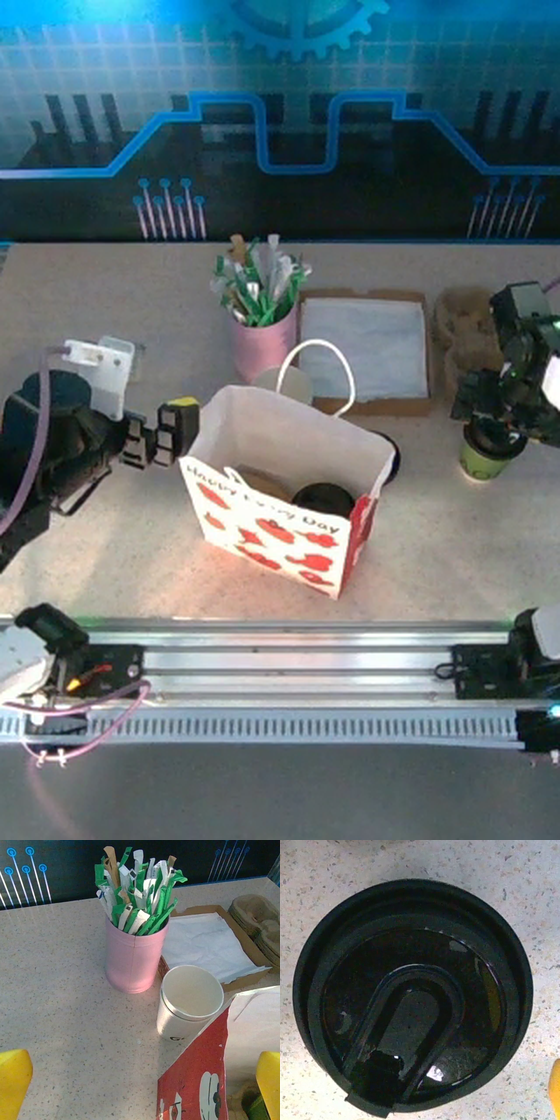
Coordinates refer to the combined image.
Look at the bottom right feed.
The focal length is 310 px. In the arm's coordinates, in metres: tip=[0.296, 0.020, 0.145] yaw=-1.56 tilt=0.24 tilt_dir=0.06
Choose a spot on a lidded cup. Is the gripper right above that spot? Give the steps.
Lidded cup: at (411, 993)
Spot straight below the gripper: (407, 1049)
Error right in the picture: about 0.001 m
Error up in the picture: about 0.022 m
Picture right, in the arm's axes = (cos(yaw), sin(yaw)) = (cos(-1.56), sin(-1.56)) = (0.011, -1.000)
Picture up, in the arm's axes = (-sin(yaw), cos(yaw)) = (1.000, 0.011)
Move = error right * picture right + error up * picture up = 0.001 * (0.011, -1.000) + 0.022 * (1.000, 0.011) = (0.022, -0.001) m
Target = tip + move = (0.296, 0.020) + (0.022, -0.001) = (0.318, 0.019) m
Length of the move = sqrt(0.022^2 + (-0.001)^2) = 0.022 m
Lined up (within 0.02 m)? 0.022 >= 0.02, so no
